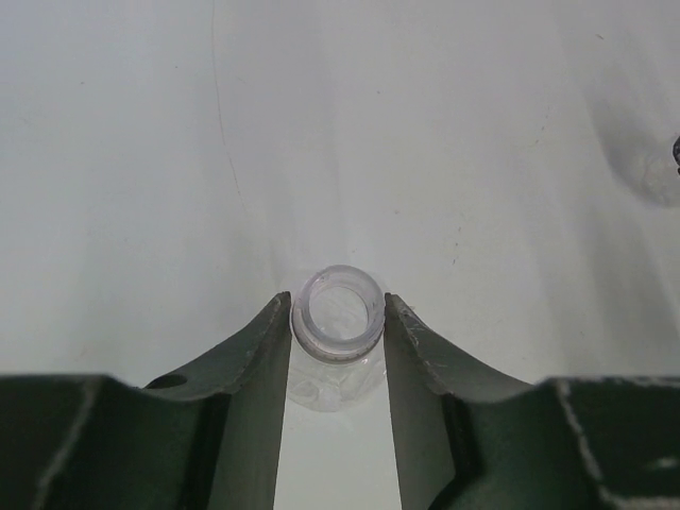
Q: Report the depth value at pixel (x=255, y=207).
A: 36.3 centimeters
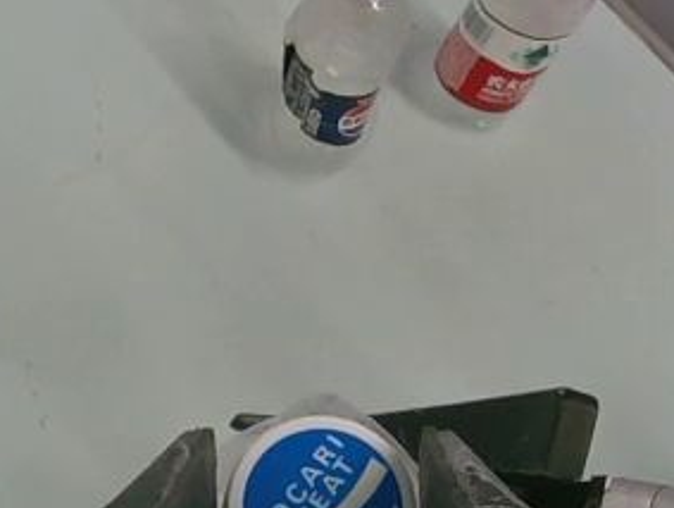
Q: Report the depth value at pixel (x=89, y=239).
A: 50.4 centimeters
